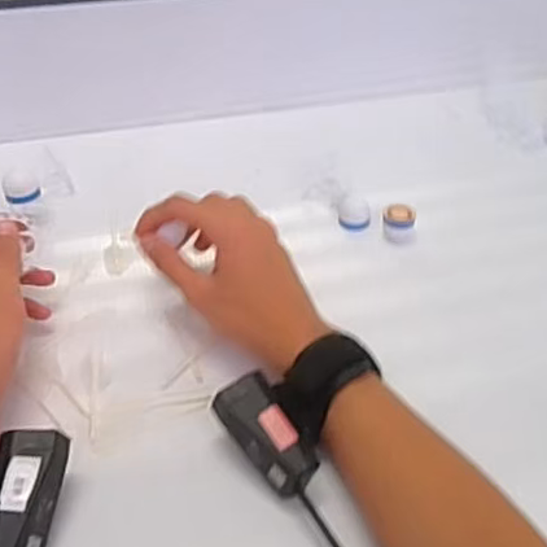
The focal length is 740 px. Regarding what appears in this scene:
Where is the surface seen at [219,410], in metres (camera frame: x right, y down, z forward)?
(-0.030, 0.080, 0.450)

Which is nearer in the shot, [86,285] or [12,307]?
[12,307]

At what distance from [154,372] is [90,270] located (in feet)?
0.39

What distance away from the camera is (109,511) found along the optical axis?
1.464 feet

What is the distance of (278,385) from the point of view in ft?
1.46

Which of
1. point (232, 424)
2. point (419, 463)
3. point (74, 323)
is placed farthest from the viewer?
point (74, 323)

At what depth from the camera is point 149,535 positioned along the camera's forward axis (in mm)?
439

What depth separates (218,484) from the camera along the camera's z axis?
45.9cm

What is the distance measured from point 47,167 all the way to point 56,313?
6.38 inches

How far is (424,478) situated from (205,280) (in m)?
0.19

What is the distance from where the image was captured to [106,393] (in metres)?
0.51

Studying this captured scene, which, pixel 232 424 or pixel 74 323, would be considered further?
pixel 74 323

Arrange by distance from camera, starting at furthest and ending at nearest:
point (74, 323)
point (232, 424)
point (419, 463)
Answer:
point (74, 323) → point (232, 424) → point (419, 463)

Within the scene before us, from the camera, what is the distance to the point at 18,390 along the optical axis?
0.51 meters

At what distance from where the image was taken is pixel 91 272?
0.59 m

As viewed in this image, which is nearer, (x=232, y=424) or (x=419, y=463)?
(x=419, y=463)

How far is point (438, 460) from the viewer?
385mm

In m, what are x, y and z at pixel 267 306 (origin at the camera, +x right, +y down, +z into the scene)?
(-0.002, 0.020, 0.479)

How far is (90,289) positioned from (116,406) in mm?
113

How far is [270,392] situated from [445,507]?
12.7cm

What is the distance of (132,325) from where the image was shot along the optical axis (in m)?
0.55

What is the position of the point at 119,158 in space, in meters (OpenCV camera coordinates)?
(-0.146, -0.113, 0.729)

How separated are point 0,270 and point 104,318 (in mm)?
89
